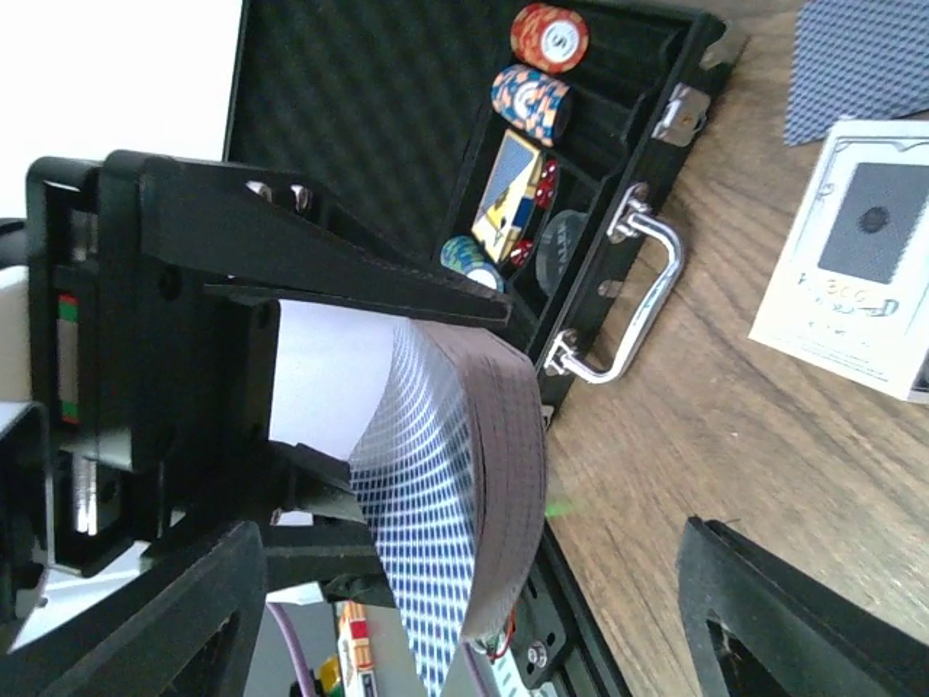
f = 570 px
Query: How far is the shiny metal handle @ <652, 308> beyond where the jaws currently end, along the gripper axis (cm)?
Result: about 22.3 cm
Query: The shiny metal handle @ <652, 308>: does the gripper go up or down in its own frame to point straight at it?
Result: down
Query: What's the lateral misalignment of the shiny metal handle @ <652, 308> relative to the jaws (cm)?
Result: 10.1 cm right
